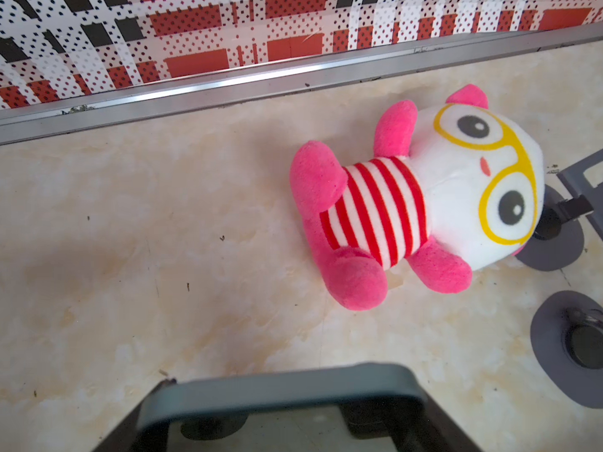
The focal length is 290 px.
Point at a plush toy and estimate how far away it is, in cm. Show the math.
Position in the image: (441, 204)
Opposite edges: (306, 236), (542, 161)
Size in pixels = sqrt((542 - 306)^2 + (236 - 161)^2) = 248 px
Real size: about 17.3 cm
Depth = focal length * real size / size in pixels = 290 * 17.3 / 248 = 20.2 cm
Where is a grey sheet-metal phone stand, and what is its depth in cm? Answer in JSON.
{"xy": [581, 341], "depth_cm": 23.6}
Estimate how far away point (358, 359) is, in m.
0.230
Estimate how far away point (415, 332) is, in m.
0.239
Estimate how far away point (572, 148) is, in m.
0.300
